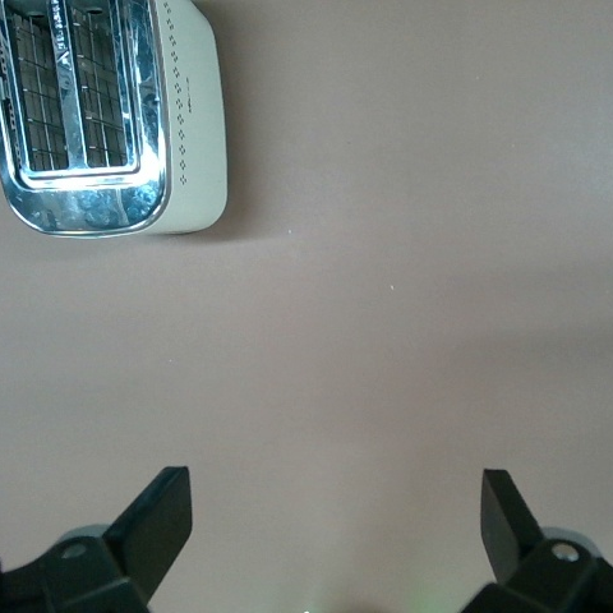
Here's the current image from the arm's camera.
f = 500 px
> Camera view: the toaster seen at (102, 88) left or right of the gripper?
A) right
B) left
B
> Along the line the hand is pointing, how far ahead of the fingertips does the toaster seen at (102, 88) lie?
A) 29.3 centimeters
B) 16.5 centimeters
A
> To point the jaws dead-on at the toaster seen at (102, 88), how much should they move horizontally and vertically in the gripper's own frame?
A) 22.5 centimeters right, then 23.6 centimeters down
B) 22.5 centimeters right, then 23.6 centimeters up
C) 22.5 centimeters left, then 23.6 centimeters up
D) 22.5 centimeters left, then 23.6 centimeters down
C
